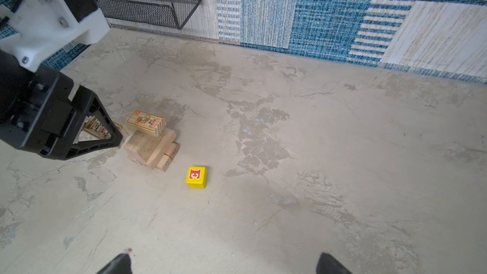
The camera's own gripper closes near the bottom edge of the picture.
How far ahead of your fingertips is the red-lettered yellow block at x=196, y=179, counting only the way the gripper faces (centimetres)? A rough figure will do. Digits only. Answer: 20
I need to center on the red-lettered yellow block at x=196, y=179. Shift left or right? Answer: left
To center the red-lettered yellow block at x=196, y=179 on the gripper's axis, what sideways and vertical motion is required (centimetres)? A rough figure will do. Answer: 4 to the left / 8 down
